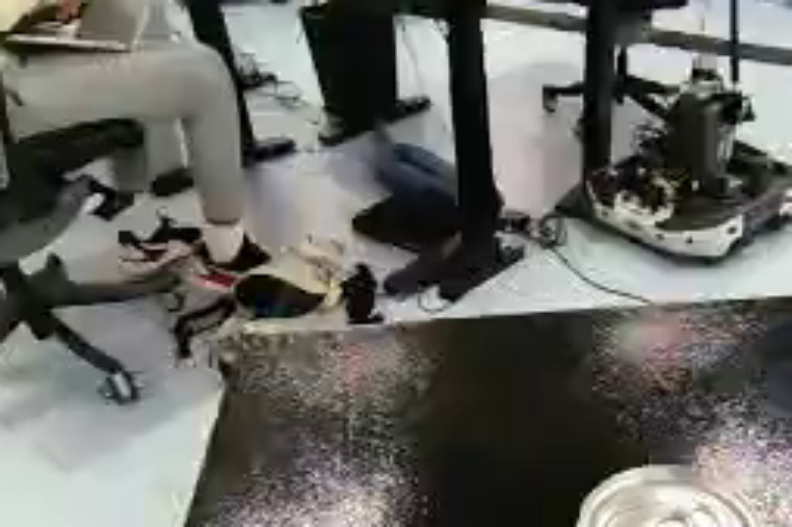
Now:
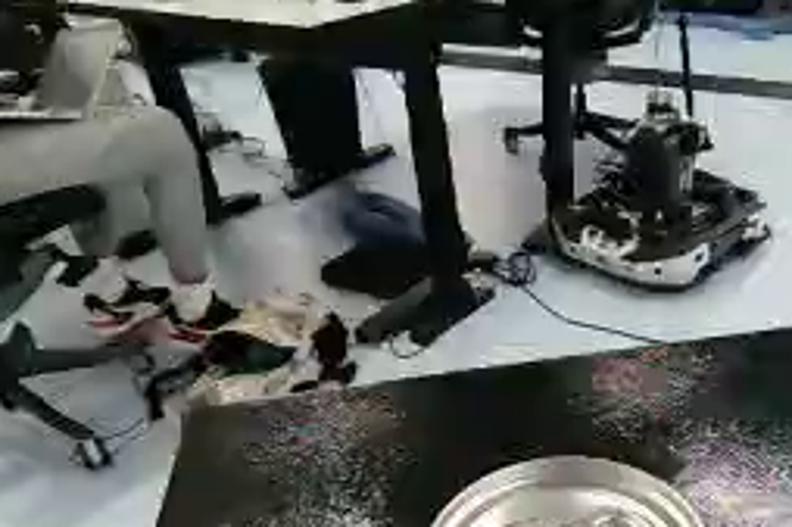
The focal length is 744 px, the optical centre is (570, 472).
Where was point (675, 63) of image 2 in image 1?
[722, 30]
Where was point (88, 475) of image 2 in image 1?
[116, 408]
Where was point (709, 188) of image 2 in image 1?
[747, 160]
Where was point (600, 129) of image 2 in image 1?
[640, 93]
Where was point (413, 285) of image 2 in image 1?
[442, 240]
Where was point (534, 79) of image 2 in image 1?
[577, 38]
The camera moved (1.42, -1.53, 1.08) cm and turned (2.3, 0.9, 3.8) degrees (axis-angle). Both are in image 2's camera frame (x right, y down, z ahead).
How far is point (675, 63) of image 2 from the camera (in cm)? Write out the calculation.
Same point in image 1: (722, 30)
Lens distortion: small
Without the rotation = (722, 30) rotated by (-2.3, -0.9, -3.8) degrees = (679, 62)
Disparity in x = 679 - 675 = 4 px, too small to triangulate
Estimated depth ≈ 417.0 cm
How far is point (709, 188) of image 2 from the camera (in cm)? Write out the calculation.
Same point in image 1: (747, 160)
Lens distortion: small
Without the rotation = (747, 160) rotated by (-2.3, -0.9, -3.8) degrees = (712, 185)
Disparity in x = 712 - 709 = 3 px, too small to triangulate
Estimated depth ≈ 243.6 cm
